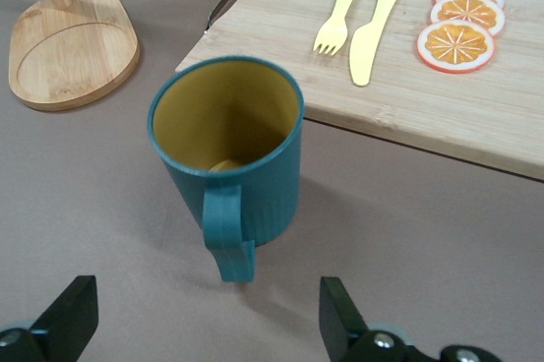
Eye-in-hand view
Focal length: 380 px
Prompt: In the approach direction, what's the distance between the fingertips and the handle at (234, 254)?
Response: Approximately 25 mm

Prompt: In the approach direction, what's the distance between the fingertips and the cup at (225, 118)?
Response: Approximately 102 mm

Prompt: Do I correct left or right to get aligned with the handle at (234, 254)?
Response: Right

